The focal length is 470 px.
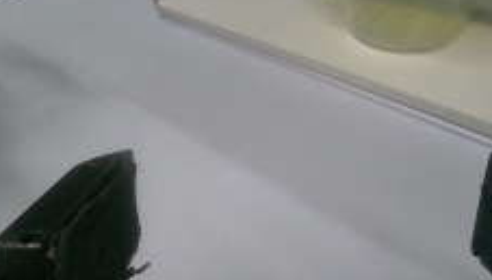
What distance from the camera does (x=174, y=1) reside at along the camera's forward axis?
39.4 centimetres

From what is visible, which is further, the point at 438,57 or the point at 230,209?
the point at 438,57

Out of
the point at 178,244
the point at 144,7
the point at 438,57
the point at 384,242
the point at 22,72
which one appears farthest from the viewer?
the point at 144,7

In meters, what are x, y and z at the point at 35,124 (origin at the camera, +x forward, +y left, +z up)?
(0.334, 0.147, 0.010)

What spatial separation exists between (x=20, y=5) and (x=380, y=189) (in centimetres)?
42.2

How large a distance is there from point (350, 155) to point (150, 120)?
0.133 metres

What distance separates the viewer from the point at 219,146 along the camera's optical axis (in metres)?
0.280

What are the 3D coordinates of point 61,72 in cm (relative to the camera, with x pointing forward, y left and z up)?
(37.8, 14.5, 5.3)

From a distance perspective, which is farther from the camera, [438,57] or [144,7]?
[144,7]

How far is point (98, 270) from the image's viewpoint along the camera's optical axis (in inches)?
2.98

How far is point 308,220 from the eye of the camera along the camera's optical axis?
22.9 cm

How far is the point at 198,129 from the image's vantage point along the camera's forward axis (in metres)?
0.295

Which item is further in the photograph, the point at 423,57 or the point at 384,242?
the point at 423,57

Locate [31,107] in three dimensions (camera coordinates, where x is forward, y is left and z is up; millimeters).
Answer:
(352, 157, 24)

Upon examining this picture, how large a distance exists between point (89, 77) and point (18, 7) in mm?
182

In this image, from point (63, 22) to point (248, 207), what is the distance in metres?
0.294

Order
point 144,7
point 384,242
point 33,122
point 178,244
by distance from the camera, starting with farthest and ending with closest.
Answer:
point 144,7
point 33,122
point 178,244
point 384,242

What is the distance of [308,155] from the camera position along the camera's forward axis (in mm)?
260

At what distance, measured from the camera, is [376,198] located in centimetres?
23.0

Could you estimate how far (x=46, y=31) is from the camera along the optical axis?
434 mm

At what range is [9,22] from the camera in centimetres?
46.3

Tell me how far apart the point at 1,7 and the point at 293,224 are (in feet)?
1.372
